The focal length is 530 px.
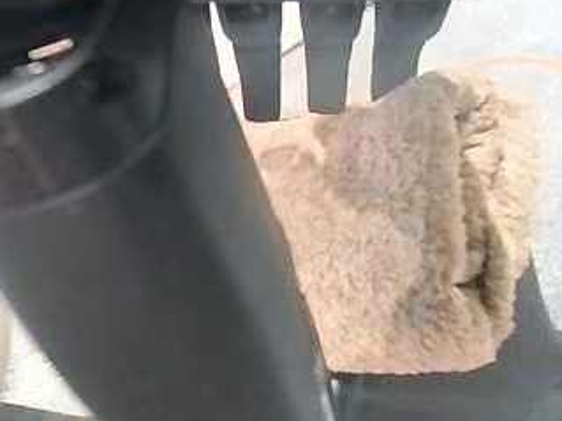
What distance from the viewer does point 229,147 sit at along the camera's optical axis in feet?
0.219

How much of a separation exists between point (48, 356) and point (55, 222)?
0.078 feet

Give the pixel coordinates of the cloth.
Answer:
(399, 236)

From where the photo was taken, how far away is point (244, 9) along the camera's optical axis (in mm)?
91

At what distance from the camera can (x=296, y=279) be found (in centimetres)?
8.5

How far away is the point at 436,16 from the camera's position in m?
0.100

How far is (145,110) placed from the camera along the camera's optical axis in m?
0.054

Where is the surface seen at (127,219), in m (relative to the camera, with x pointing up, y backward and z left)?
(-0.001, -0.058, 0.016)

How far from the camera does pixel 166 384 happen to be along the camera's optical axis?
2.91 inches

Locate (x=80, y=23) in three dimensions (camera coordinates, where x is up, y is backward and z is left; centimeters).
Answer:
(1.9, -5.2, 2.0)

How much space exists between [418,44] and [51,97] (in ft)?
0.278

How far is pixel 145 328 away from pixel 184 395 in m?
0.014

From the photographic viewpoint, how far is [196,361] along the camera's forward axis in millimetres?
73

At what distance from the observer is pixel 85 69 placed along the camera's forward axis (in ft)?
0.163
